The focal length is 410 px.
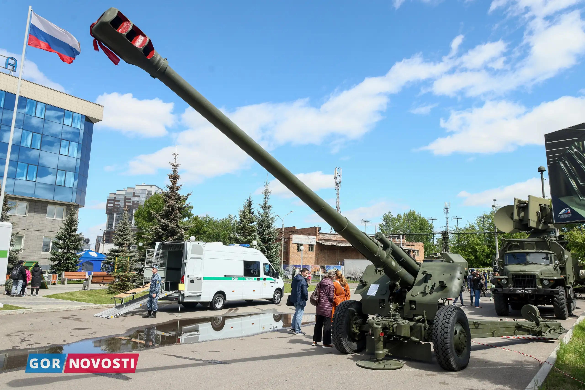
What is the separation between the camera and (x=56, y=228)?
39.0 metres

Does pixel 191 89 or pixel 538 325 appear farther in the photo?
pixel 538 325

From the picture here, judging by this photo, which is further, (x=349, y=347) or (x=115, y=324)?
(x=115, y=324)

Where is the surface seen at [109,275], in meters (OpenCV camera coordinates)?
(-13.19, 5.79, 29.50)

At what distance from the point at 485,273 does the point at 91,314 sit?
28202 millimetres

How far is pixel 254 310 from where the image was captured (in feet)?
51.0

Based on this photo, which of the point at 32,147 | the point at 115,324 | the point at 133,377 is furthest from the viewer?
the point at 32,147

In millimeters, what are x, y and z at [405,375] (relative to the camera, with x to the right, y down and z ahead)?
(1747, 2806, 6344)

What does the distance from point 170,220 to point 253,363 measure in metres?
19.8

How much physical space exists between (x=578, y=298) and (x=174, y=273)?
828 inches

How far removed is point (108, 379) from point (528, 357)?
725 centimetres

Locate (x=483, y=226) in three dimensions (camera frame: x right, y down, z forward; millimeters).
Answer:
(27685, 4639, 59250)

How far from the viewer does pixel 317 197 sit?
20.0 feet

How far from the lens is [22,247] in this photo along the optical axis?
32906 millimetres

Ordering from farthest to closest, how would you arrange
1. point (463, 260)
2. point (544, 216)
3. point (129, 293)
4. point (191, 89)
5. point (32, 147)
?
point (32, 147)
point (544, 216)
point (129, 293)
point (463, 260)
point (191, 89)

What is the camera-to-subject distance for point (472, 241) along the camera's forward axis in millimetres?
52688

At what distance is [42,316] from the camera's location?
12.4 metres

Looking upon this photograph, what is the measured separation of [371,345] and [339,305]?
0.91 metres

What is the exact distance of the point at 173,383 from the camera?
5.69 metres

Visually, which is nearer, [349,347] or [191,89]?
[191,89]

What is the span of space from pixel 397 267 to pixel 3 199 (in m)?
26.7

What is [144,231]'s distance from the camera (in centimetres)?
4338

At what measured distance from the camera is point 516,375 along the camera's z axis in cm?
636
